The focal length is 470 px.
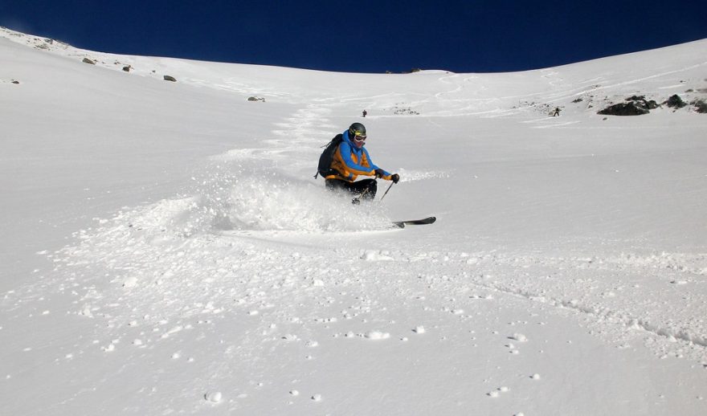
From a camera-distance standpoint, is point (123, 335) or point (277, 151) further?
point (277, 151)

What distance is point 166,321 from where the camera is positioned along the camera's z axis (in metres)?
3.00

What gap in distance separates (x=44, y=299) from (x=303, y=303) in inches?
75.3

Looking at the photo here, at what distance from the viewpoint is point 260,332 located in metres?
2.84

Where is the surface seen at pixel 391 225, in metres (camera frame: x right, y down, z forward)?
(0.50, 0.23, 6.11)

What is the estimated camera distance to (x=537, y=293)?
11.1ft

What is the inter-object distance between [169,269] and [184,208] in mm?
2420

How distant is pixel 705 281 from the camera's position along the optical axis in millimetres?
3529

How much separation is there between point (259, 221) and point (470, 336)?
396cm

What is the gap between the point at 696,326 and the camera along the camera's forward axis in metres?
2.75

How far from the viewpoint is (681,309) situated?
3012 millimetres

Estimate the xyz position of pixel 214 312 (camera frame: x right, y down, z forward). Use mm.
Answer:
(-940, 707, 3139)

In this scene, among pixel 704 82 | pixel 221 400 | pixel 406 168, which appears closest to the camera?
pixel 221 400

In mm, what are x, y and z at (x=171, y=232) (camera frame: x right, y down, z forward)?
(-2003, 270, 5121)

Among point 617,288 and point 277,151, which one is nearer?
point 617,288

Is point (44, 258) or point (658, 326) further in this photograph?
point (44, 258)

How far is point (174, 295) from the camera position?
3.44m

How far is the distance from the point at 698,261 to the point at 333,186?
188 inches

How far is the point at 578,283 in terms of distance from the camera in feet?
11.6

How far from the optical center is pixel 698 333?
8.70ft

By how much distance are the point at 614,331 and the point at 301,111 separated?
25821 mm

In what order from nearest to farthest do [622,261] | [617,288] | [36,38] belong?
1. [617,288]
2. [622,261]
3. [36,38]

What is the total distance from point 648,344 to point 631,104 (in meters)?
21.1
